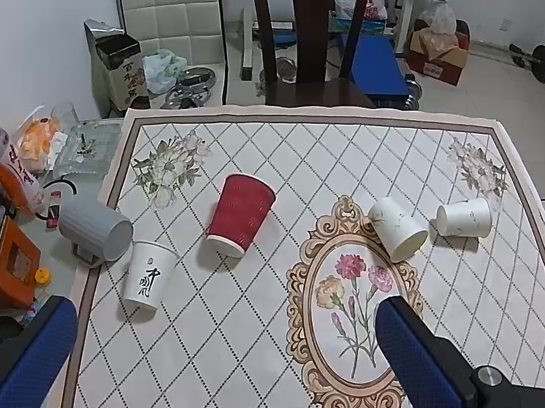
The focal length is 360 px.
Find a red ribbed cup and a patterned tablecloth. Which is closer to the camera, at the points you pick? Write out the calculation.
Red ribbed cup: pixel (242, 215), depth ≈ 54.3 cm
Patterned tablecloth: pixel (222, 383), depth ≈ 45.1 cm
Depths: 45.1 < 54.3
Closer to the camera: patterned tablecloth
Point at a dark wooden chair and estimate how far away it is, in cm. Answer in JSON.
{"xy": [311, 28], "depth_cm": 120.4}
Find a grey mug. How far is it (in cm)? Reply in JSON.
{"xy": [95, 229], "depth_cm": 53.4}
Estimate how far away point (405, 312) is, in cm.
10.0
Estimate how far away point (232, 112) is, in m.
0.78
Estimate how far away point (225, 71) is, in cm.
142.7
